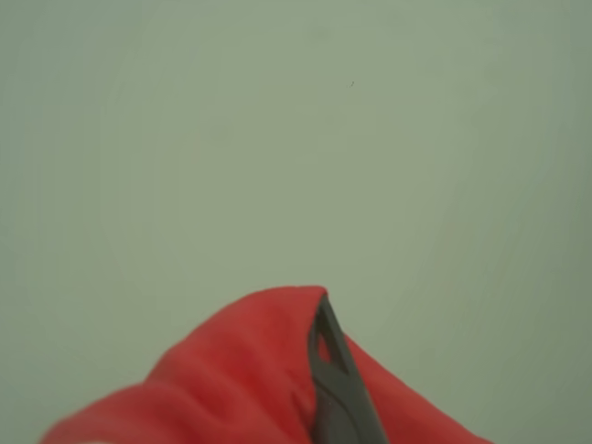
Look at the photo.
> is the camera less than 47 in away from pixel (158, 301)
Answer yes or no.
Yes
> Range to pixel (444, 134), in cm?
56.5 cm, roughly.
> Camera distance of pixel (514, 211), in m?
Looks like 0.613 m.
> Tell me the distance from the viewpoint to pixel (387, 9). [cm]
Approximately 51.7 cm.
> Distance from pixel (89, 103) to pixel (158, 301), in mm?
I get 223 mm.
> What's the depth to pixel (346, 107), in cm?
About 52.8 cm from the camera.
